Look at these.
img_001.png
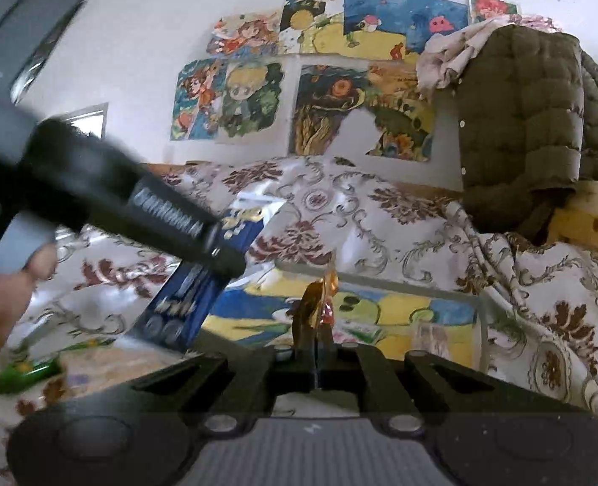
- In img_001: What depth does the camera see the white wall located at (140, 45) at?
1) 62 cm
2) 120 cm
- 2
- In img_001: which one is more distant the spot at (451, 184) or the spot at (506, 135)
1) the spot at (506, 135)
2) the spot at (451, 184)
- 2
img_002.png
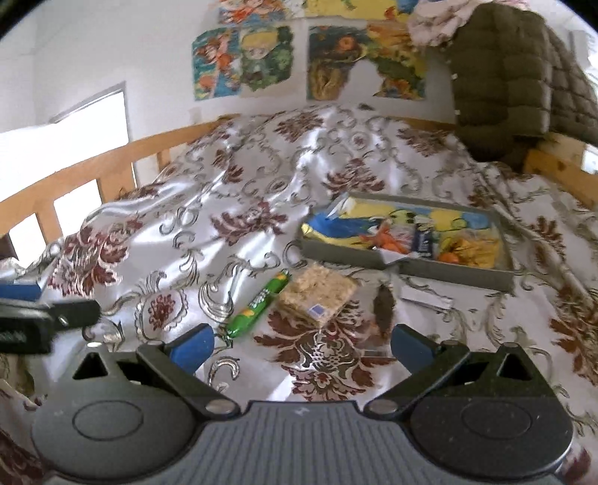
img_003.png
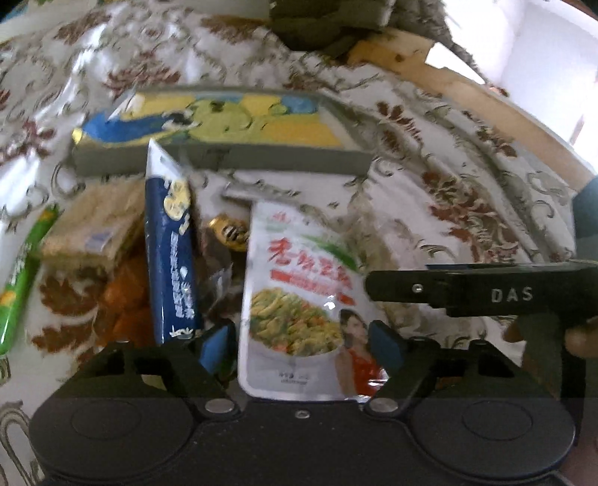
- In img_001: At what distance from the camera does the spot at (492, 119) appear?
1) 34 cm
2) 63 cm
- 2
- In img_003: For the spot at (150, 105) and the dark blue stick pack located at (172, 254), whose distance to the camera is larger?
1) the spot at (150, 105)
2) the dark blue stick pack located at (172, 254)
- 1
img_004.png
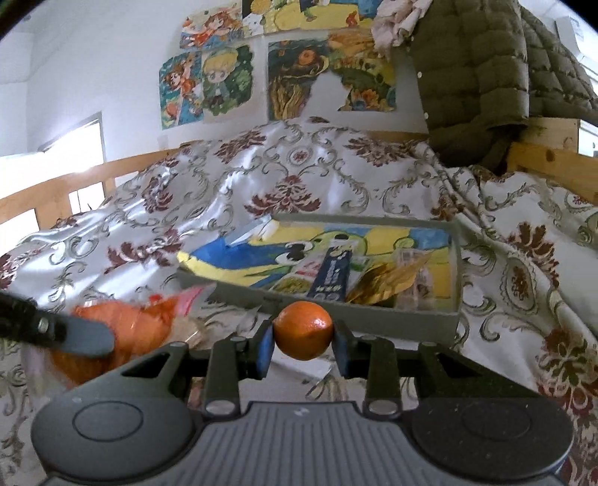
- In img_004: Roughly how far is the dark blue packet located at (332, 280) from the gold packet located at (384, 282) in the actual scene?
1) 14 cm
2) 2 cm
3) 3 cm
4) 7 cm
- 4
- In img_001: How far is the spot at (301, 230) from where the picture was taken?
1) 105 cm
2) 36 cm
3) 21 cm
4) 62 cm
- 4
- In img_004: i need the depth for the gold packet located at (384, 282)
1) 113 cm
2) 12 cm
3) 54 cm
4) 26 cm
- 4
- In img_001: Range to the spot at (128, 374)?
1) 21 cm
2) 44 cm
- 1
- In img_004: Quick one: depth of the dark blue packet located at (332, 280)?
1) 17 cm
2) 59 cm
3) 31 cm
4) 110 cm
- 3
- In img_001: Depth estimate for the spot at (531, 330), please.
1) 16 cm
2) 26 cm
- 2
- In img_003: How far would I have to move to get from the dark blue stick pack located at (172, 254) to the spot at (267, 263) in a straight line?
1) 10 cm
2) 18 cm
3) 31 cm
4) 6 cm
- 4
